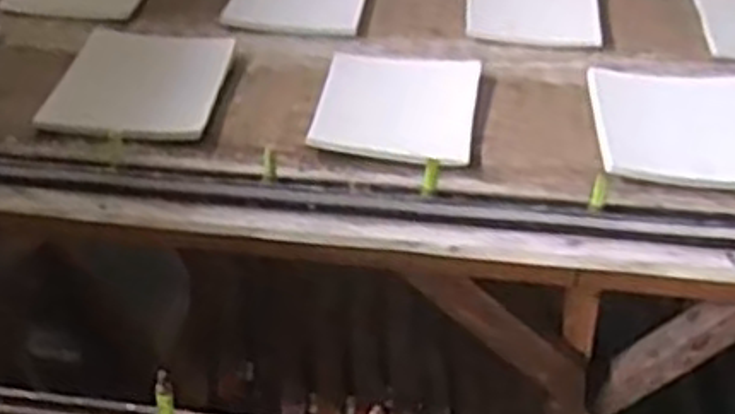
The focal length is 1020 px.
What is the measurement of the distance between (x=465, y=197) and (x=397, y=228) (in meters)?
0.084

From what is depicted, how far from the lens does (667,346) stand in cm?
122.3

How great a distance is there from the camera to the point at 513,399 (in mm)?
1492

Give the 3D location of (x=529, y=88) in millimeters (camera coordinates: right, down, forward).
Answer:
(212, -157, 1368)

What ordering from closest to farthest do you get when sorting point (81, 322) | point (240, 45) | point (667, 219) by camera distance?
point (667, 219)
point (240, 45)
point (81, 322)

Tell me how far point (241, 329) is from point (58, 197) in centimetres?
41.6

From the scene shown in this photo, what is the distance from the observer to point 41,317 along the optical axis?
1842 mm

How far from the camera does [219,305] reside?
5.061 ft

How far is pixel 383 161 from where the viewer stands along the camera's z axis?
4.023 ft

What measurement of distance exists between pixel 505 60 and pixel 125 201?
1.873 ft

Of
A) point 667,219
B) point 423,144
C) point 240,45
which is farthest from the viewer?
point 240,45

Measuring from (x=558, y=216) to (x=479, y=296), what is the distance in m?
0.140

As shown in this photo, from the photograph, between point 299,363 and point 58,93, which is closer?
point 58,93

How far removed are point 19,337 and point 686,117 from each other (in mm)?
1223

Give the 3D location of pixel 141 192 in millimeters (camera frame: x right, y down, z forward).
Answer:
(-261, -17, 1155)

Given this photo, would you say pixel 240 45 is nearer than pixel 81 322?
Yes

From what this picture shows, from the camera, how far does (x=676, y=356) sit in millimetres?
1222

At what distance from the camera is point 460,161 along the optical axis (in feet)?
4.002

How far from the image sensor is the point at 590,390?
1.280 metres

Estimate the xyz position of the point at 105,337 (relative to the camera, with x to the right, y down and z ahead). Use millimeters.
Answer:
(-484, 242, 1845)

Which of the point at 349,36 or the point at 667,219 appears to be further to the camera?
the point at 349,36

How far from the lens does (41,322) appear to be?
184.7cm

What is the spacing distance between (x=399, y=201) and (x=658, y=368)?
380mm
